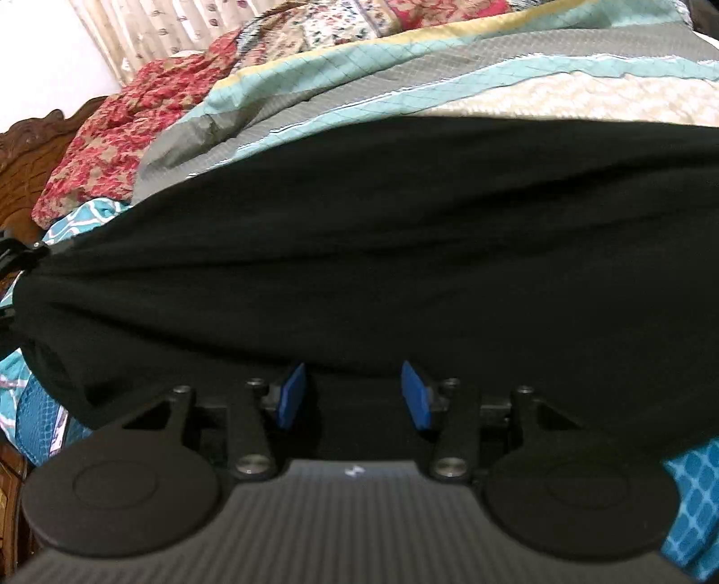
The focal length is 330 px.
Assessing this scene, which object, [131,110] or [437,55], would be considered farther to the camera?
[131,110]

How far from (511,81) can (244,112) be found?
548 millimetres

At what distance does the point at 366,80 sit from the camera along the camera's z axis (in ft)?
1.63

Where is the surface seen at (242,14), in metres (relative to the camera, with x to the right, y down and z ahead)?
(-0.426, -1.065, 0.916)

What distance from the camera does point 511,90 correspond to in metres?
0.30

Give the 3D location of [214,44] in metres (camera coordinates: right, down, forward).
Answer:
(-0.465, -0.822, 0.827)

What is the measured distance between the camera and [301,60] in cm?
52.7

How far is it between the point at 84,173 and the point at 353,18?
0.83 m

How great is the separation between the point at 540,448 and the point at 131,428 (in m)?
0.09

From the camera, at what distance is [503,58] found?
362 mm

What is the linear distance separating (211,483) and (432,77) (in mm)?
524

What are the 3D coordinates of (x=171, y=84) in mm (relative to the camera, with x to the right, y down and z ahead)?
(-591, -669, 823)

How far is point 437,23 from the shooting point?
18.38 inches

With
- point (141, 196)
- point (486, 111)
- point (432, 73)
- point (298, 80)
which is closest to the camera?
point (486, 111)

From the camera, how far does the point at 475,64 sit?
382 millimetres

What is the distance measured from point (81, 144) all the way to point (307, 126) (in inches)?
37.42

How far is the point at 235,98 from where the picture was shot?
24.10 inches

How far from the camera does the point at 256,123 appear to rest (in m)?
0.62

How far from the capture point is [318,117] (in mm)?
483

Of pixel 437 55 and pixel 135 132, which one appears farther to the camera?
pixel 135 132

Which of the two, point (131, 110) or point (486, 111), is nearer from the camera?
point (486, 111)

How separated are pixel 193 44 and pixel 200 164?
2.915 feet

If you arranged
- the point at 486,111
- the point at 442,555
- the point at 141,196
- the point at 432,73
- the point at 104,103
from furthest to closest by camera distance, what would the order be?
the point at 104,103
the point at 141,196
the point at 432,73
the point at 486,111
the point at 442,555
